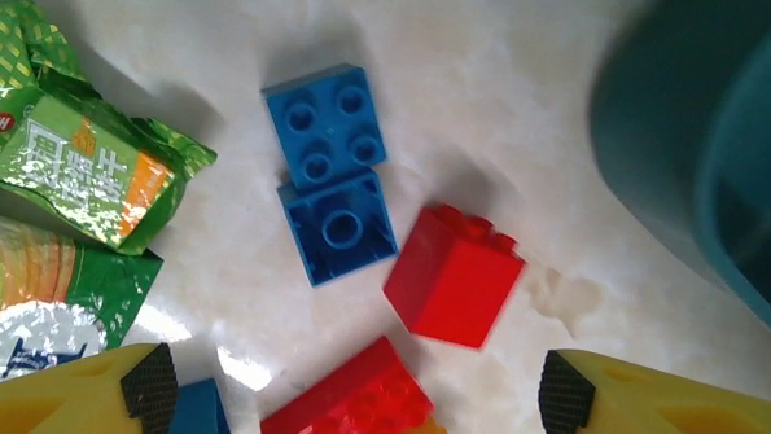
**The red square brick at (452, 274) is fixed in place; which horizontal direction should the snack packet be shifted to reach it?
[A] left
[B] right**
B

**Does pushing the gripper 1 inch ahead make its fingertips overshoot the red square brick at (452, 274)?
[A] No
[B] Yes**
A

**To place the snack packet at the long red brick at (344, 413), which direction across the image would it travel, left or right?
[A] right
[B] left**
A

